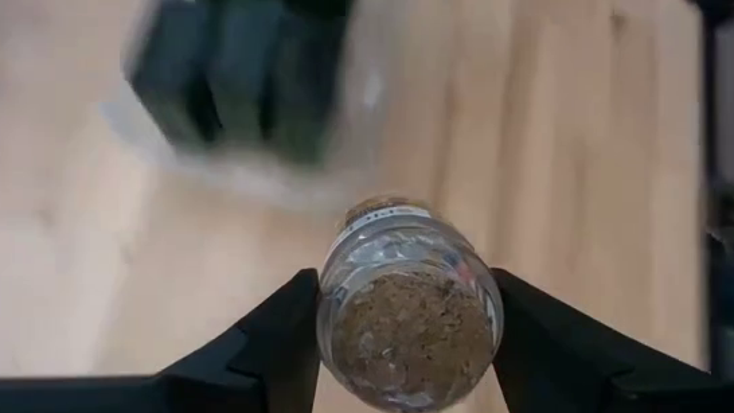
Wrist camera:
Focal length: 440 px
distance camera the small round tan-lidded jar near <410, 330>
[A] 3.7 centimeters
[B] 12.1 centimeters
[C] 8.2 centimeters
[D] 5.5 centimeters
C
Camera-to-surface at <112, 242> range?
[A] 26.5 centimeters
[B] 2.6 centimeters
[C] 5.6 centimeters
[D] 12.2 centimeters
A
Along the viewing direction, how far away is the surface at <166, 308>?
[A] 44.3 centimeters
[B] 26.2 centimeters
B
